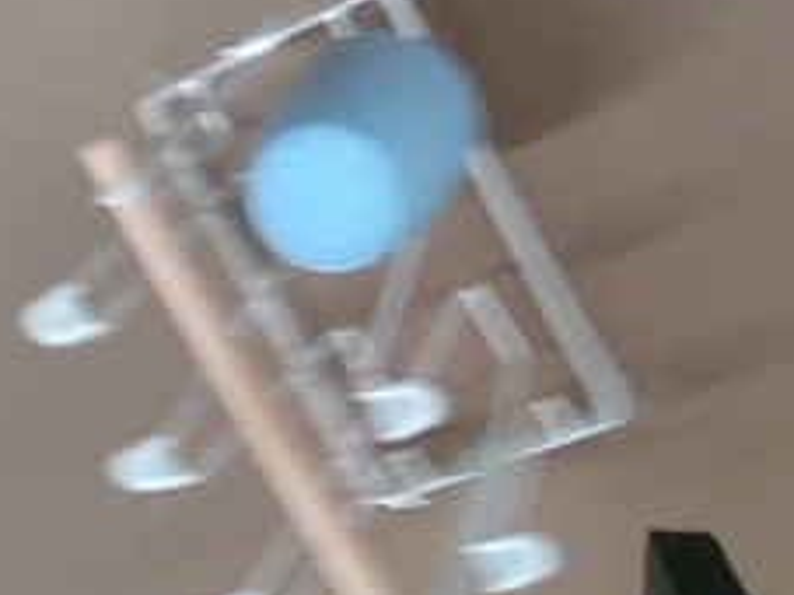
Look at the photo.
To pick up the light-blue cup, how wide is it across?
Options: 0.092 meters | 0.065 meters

0.065 meters

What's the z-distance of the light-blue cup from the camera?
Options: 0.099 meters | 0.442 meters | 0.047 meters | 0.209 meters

0.442 meters

